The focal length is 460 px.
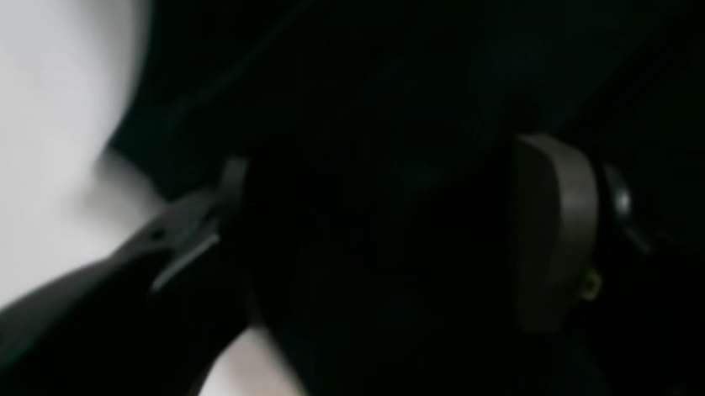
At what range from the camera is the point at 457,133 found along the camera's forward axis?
0.114 metres

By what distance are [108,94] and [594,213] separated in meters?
0.140

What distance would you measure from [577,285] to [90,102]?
0.147 meters

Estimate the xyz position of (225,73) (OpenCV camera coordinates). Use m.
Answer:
(-0.032, -0.032, 0.124)

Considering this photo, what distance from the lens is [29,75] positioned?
0.506 ft

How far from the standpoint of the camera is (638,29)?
0.107m

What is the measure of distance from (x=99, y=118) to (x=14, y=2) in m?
0.046

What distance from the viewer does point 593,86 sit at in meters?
0.110

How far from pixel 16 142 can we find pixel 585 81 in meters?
0.169

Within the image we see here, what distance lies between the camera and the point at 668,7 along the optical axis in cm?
10.6

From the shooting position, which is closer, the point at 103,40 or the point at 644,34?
the point at 644,34

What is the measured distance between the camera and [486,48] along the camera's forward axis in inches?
4.42

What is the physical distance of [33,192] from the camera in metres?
0.155

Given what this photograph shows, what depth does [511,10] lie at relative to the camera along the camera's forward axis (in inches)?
4.37

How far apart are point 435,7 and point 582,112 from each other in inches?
1.82

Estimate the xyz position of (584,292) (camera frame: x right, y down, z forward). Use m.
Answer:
(0.045, 0.018, 0.083)

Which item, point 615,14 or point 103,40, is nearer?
point 615,14

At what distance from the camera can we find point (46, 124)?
0.504 ft

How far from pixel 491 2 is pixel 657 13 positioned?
0.139 ft

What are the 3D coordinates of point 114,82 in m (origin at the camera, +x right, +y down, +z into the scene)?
(-0.070, -0.035, 0.147)
